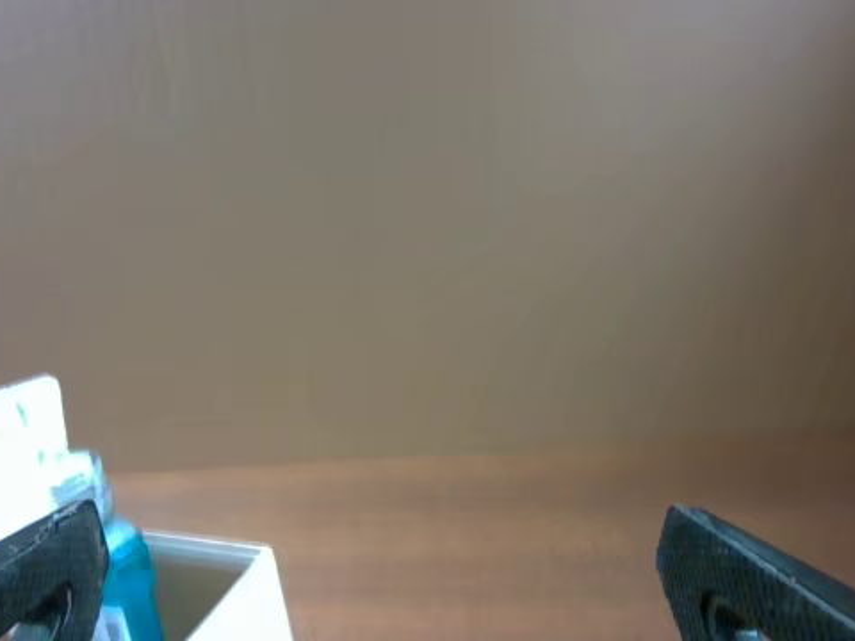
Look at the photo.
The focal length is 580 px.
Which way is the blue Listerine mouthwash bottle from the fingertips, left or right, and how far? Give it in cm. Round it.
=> 17 left
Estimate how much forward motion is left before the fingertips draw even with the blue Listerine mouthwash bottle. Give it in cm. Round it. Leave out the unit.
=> 18
